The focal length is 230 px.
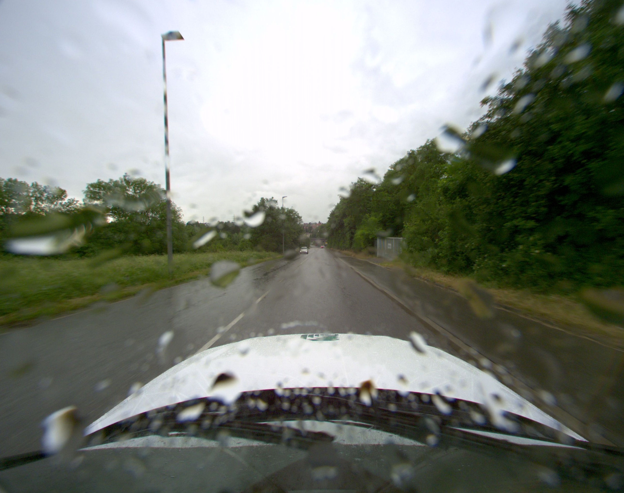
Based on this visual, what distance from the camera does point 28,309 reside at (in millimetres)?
5181

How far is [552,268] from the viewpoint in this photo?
18.8ft

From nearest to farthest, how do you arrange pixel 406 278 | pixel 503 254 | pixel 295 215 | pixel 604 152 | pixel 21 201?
pixel 604 152 → pixel 503 254 → pixel 406 278 → pixel 21 201 → pixel 295 215

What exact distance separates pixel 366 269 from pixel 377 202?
20.9m

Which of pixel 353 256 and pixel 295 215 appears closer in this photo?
pixel 353 256

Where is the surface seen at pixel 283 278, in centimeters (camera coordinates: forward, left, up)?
(1077, 149, -154)

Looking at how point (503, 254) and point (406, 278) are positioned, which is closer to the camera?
point (503, 254)

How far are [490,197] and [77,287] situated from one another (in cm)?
1260

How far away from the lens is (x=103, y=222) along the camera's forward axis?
2850cm

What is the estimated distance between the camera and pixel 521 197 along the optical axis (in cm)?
677

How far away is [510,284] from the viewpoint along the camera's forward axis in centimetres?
687

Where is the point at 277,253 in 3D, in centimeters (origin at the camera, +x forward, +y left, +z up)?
(3600, 601, -131)

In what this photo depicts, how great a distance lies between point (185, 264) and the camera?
12277 millimetres

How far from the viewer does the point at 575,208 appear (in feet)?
18.5

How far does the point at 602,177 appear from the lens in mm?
4768

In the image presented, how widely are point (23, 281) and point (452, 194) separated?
48.3 feet

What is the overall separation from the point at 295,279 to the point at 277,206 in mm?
41192

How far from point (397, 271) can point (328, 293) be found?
7.13 meters

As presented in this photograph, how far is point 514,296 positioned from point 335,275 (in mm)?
7007

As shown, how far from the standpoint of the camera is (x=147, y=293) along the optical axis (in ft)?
25.4

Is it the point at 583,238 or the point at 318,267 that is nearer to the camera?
the point at 583,238

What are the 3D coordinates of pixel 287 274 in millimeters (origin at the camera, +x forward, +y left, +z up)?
(12345, 1527, -1552)

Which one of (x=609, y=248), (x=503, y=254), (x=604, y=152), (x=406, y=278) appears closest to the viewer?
(x=604, y=152)
